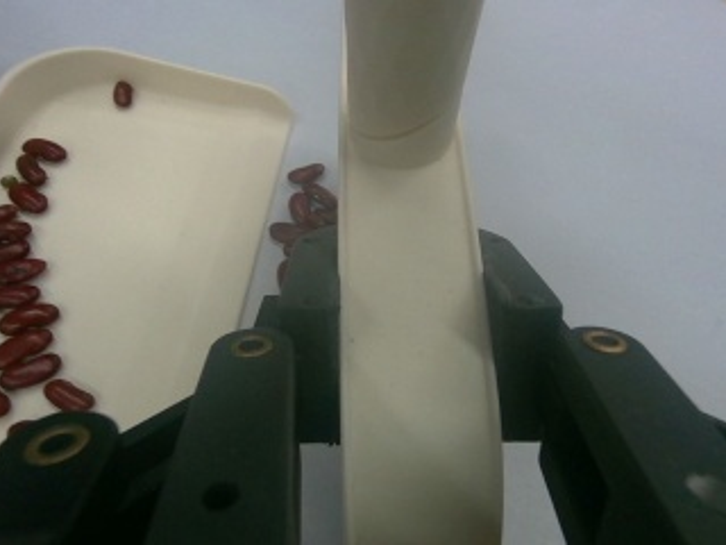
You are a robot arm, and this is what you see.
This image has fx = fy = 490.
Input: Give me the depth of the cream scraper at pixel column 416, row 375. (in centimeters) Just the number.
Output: 7.9
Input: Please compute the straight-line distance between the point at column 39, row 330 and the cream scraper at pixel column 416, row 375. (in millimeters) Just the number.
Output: 137
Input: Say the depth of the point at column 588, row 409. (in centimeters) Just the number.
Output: 6.4
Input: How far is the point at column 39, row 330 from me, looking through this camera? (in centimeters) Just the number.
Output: 15.7
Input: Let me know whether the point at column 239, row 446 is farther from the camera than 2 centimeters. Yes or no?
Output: yes
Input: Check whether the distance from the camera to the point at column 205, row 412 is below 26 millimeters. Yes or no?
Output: no
